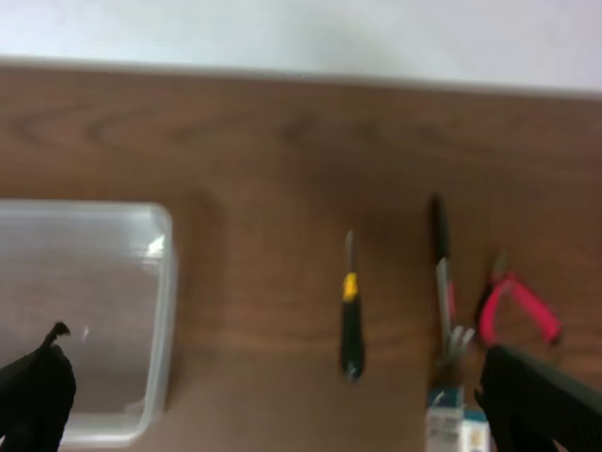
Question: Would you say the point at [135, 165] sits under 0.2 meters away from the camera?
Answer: Nope

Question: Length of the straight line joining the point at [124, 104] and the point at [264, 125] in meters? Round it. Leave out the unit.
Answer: 0.18

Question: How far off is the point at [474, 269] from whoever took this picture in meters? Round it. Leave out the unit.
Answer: 0.47

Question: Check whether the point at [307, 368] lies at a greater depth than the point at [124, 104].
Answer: Nope

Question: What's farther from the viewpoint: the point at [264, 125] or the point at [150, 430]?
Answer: point at [264, 125]

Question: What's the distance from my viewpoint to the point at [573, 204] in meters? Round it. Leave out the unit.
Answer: 0.51

